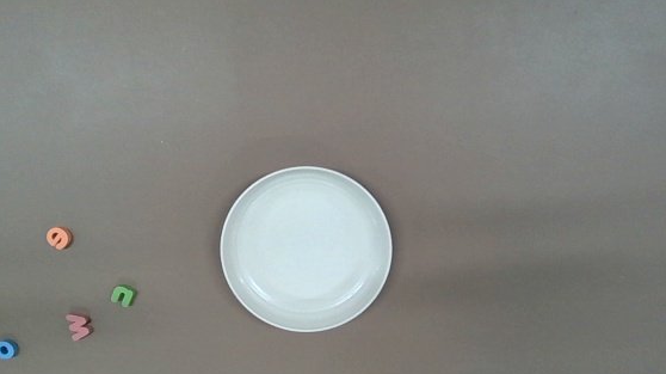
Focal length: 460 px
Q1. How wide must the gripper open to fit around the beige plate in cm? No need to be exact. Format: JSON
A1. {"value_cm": 20}

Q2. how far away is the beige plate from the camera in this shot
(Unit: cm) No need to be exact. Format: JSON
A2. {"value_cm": 56}

